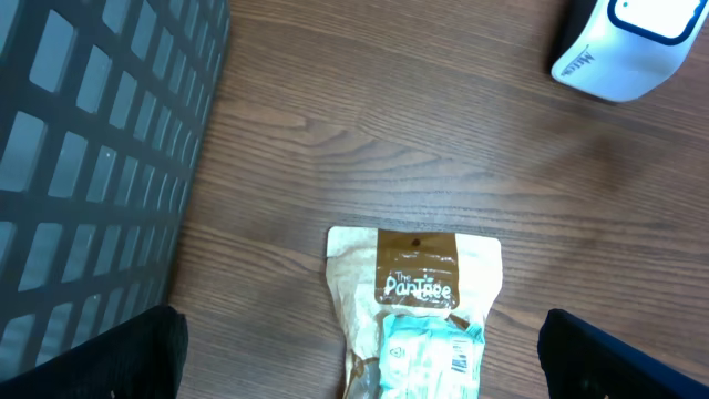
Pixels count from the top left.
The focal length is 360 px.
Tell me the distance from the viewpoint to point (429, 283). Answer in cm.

roughly 29.5 cm

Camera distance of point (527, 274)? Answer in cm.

roughly 33.9 cm

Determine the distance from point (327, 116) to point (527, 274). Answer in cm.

roughly 24.2 cm

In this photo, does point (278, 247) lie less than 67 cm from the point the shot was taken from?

yes

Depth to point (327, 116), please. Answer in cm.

roughly 34.5 cm

